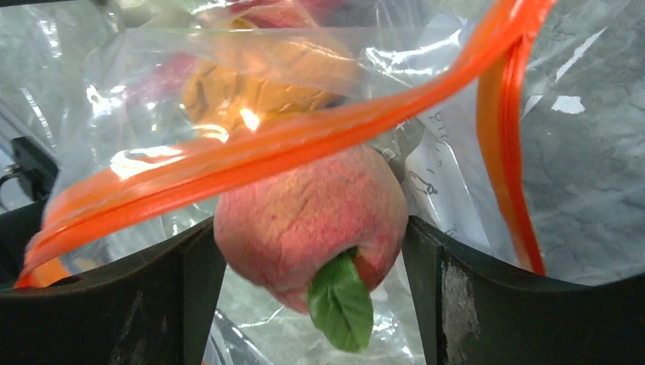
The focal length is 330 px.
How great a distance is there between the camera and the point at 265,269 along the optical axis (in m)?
0.11

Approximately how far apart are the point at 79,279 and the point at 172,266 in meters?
0.02

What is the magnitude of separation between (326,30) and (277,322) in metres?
0.20

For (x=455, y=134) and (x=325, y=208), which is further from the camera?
(x=455, y=134)

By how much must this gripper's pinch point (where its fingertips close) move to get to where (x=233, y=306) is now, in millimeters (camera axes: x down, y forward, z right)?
(79, 106, -68)

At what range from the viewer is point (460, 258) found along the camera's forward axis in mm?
89

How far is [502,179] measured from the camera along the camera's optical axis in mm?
126

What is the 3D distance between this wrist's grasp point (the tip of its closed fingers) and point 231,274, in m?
0.12

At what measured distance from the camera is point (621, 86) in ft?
0.34

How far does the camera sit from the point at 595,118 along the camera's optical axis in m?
0.11

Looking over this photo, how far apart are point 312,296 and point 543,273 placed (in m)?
0.10

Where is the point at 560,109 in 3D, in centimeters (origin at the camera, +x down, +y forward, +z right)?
(-2.5, 11.2, 8.0)

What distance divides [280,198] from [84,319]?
5.7 centimetres

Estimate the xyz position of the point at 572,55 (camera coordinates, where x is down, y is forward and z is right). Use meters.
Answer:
(-0.041, 0.106, 0.079)

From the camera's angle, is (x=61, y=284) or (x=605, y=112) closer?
(x=61, y=284)

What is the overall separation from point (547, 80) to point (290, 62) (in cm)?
9.2

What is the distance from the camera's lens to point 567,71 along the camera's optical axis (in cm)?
10.8

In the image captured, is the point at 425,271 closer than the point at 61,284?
No

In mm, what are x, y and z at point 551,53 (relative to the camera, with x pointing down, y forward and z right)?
(-42, 108, 74)

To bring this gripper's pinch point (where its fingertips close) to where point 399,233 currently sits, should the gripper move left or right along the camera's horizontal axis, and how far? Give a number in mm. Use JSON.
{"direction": "right", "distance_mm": 31}

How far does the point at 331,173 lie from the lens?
0.11 m

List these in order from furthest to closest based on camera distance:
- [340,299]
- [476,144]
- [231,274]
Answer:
[231,274]
[476,144]
[340,299]

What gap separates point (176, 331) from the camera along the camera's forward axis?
0.318ft

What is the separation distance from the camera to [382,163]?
121 millimetres

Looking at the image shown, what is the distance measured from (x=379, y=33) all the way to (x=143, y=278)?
4.47 inches

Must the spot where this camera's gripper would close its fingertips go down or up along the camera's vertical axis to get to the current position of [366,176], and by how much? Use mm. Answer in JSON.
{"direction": "up", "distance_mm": 20}

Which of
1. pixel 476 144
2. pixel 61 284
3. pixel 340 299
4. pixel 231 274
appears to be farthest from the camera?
pixel 231 274
